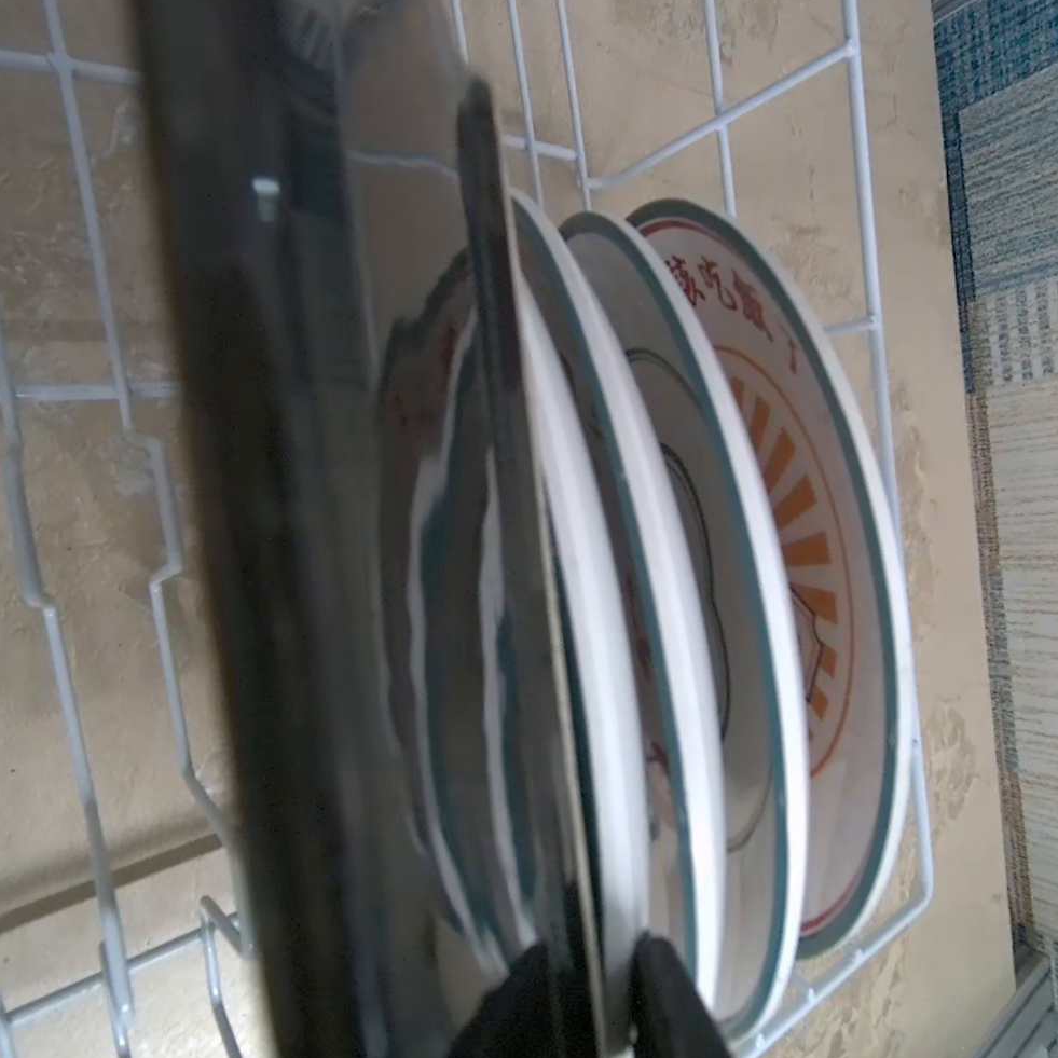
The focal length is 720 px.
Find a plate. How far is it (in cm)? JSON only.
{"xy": [760, 304], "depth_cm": 15.6}
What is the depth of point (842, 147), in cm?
43.6
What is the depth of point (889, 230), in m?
0.466
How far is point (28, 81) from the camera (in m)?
0.206
